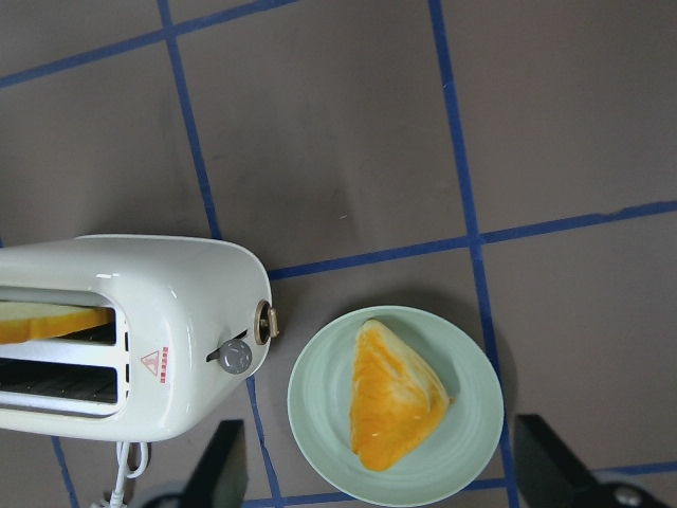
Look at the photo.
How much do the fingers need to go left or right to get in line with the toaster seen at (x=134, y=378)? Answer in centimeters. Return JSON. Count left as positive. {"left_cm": 15.0}
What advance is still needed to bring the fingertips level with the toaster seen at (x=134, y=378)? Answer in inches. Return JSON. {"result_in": 6.5}
